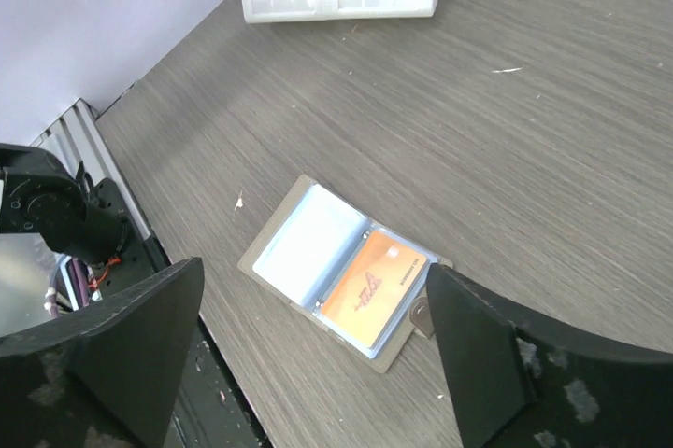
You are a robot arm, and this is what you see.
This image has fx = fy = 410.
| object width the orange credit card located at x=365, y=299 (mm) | 53 |
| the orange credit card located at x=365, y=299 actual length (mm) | 86 |
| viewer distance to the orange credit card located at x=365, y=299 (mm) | 330 |
